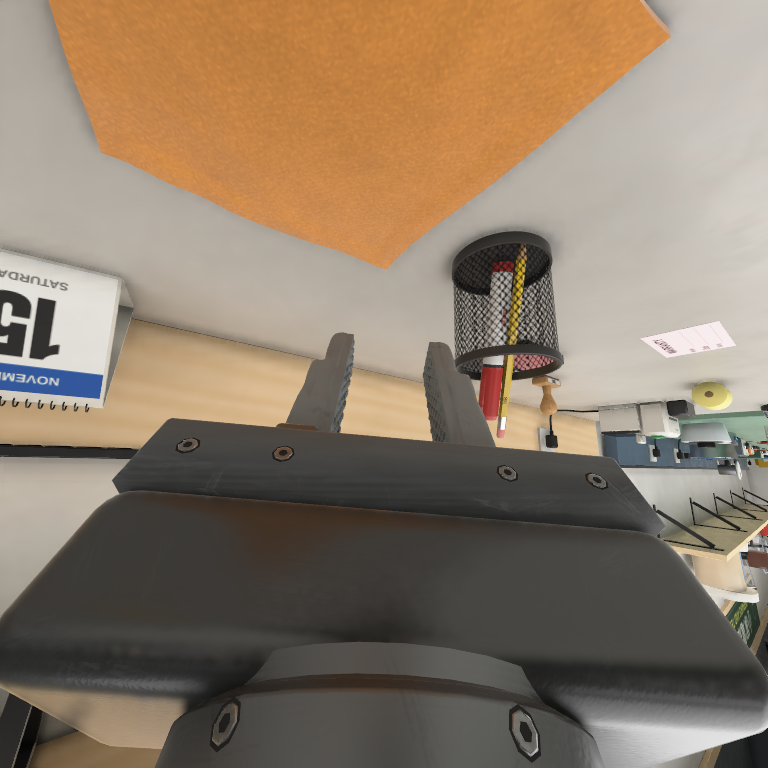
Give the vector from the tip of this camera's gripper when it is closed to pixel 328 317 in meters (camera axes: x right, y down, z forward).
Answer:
(-0.073, -0.069, 0.241)

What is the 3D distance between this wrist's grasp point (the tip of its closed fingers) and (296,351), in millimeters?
409

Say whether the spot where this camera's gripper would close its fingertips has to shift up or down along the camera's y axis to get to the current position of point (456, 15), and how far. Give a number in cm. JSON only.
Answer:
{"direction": "up", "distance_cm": 12.7}

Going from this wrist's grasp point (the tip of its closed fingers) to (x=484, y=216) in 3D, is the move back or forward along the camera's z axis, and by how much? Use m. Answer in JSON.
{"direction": "forward", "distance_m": 0.066}

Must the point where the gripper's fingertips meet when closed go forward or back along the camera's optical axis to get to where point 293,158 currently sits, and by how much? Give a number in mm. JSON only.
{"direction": "forward", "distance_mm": 22}

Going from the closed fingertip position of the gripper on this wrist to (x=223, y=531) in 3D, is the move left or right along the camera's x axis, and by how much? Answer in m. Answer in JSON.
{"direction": "left", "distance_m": 0.030}

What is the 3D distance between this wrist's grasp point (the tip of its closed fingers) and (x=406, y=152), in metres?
0.116

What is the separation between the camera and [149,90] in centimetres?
15.2

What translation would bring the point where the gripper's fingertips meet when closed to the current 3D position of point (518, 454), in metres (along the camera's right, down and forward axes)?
(0.030, 0.032, -0.085)

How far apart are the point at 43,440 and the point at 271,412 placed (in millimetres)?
255

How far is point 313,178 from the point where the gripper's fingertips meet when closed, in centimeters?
12.6

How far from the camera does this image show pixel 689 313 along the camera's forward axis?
364mm

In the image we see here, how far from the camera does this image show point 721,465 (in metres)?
1.833

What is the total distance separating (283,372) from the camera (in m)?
0.537

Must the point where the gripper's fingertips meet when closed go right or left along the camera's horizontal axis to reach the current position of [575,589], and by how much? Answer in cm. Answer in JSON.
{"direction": "right", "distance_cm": 2.8}

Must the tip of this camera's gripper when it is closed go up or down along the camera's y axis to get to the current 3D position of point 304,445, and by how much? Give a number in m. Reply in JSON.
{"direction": "down", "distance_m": 0.029}

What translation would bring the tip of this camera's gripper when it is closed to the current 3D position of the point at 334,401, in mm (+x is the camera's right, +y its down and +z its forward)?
(-20, 21, -53)

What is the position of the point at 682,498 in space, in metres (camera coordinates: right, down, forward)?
(1.932, 0.741, 2.069)

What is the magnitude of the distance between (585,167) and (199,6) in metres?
0.202

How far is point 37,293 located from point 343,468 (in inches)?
15.71
